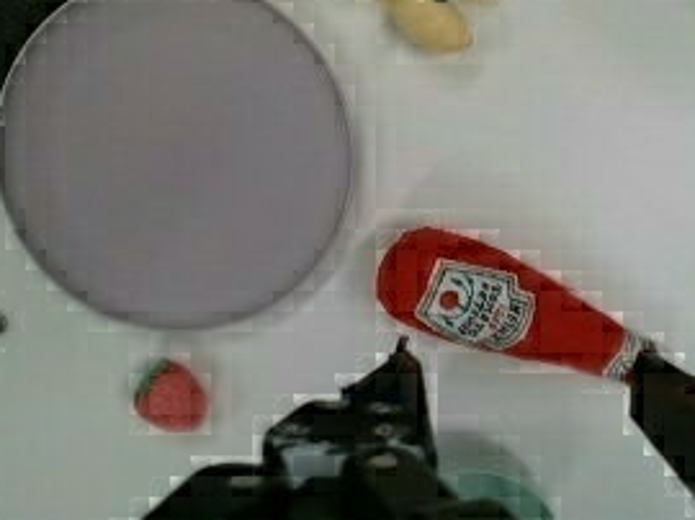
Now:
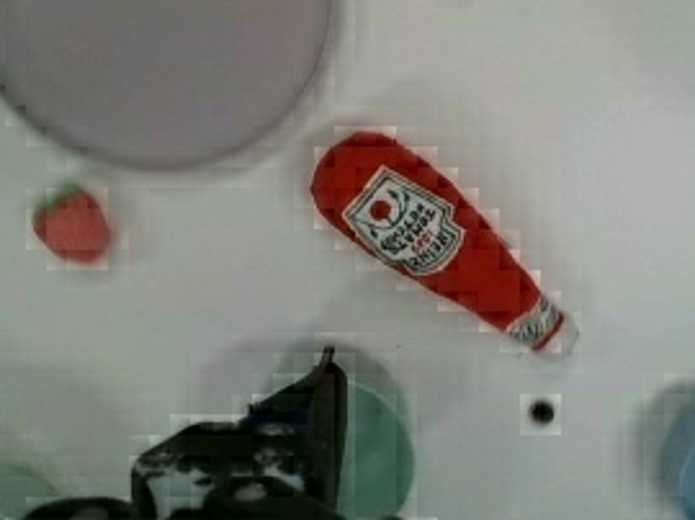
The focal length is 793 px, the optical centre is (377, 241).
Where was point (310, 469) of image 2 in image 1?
on the gripper
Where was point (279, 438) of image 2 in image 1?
on the gripper
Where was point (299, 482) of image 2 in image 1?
on the gripper
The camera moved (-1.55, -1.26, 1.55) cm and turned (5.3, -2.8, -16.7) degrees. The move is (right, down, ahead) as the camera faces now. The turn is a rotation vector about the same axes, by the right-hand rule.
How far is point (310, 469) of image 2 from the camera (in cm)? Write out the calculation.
Match in image 1: it moves with the camera, so can't triangulate
Estimated depth ≈ 11.3 cm
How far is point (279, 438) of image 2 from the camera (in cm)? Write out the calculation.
Match in image 1: it moves with the camera, so can't triangulate
Estimated depth ≈ 12.2 cm
